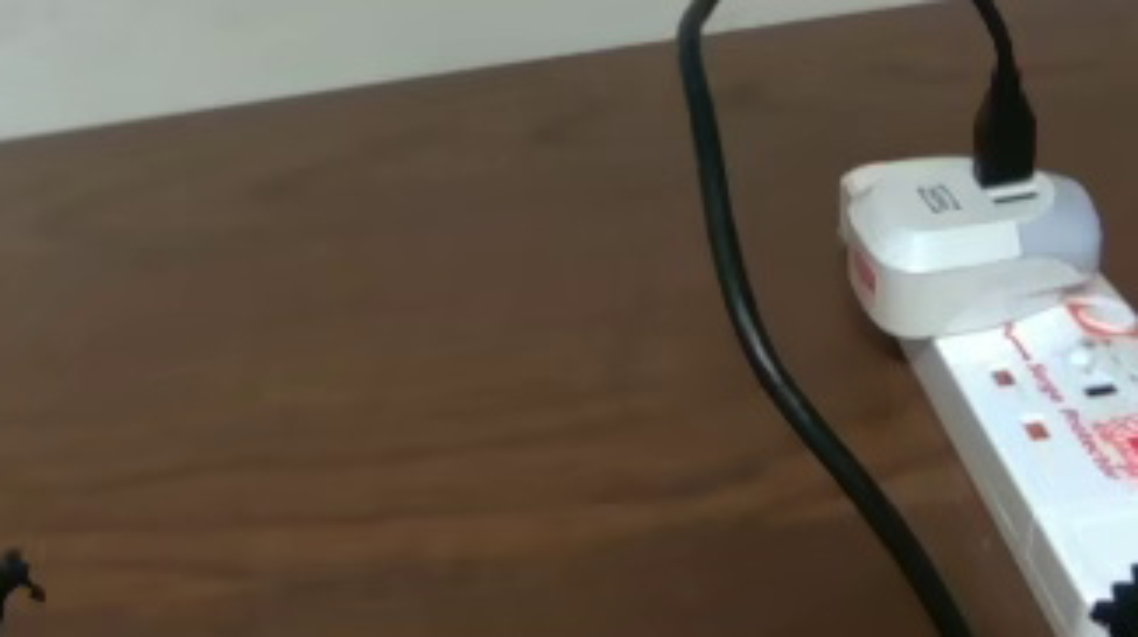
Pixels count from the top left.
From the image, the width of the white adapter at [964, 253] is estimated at 71 millimeters.
